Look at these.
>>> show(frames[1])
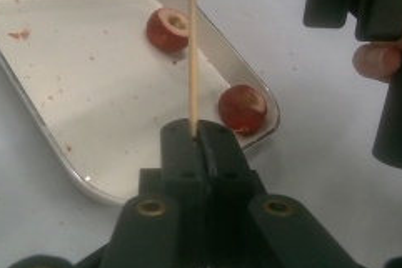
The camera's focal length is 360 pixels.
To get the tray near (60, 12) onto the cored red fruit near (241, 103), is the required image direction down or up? Down
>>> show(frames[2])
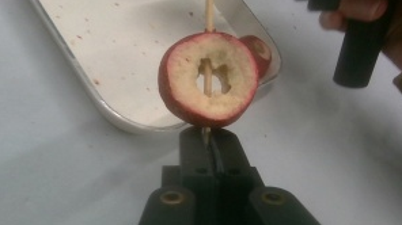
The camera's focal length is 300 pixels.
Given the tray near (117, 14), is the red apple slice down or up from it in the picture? Down
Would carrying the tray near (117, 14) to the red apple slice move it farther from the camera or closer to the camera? Closer
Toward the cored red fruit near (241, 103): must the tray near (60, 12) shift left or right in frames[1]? Right
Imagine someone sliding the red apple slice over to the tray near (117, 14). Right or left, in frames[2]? Left
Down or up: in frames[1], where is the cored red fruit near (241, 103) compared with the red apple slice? Down
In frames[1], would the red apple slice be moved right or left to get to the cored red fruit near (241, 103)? Right
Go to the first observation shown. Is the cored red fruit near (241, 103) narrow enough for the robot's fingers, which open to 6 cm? Yes
